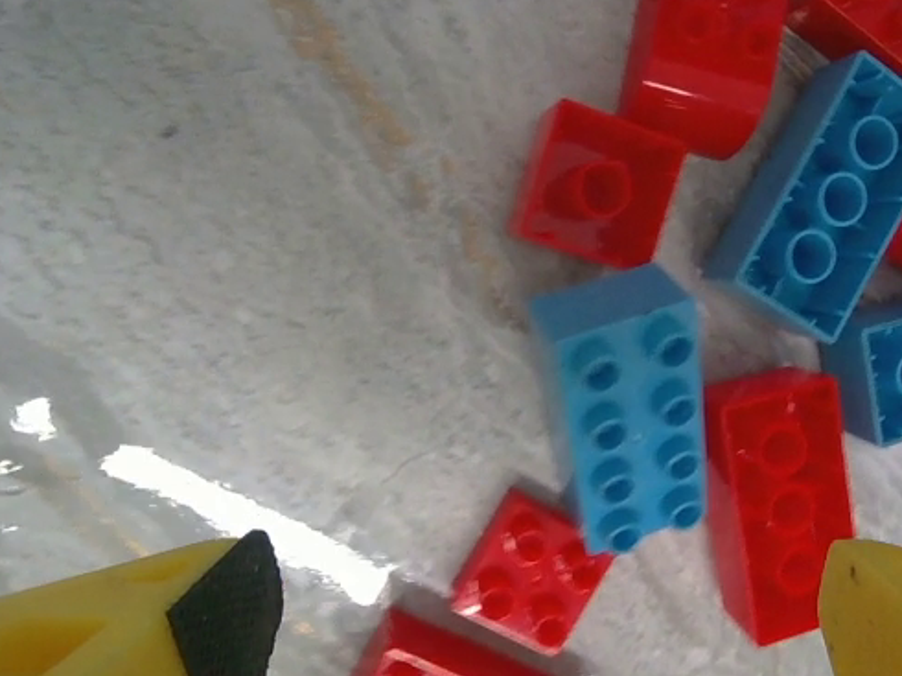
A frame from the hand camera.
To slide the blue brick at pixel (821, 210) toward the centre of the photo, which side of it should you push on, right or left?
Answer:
right
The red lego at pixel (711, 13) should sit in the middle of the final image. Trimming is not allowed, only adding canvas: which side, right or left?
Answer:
right
